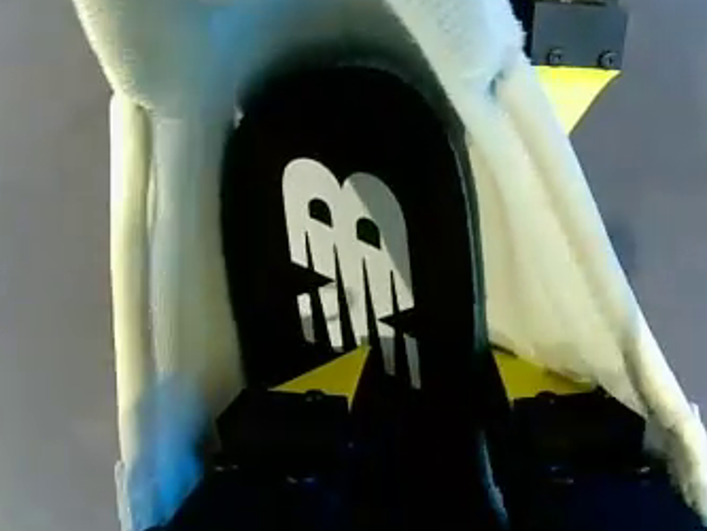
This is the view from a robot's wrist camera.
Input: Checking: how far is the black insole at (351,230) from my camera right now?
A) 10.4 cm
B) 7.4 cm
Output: A)
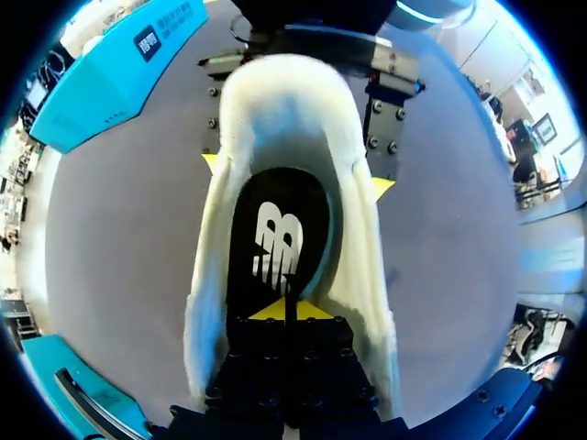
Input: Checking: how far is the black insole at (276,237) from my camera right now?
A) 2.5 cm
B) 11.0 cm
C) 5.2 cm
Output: B)
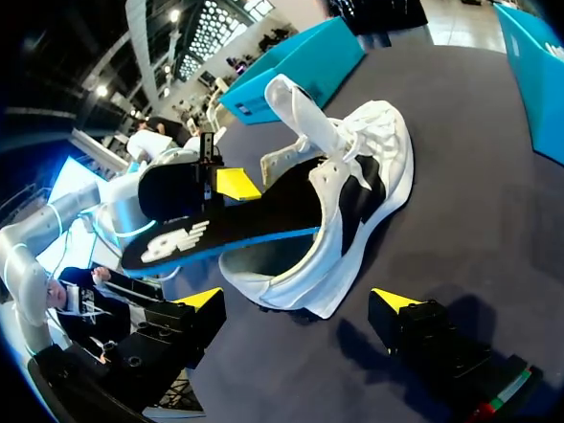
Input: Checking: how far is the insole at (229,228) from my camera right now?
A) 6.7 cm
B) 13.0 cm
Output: B)
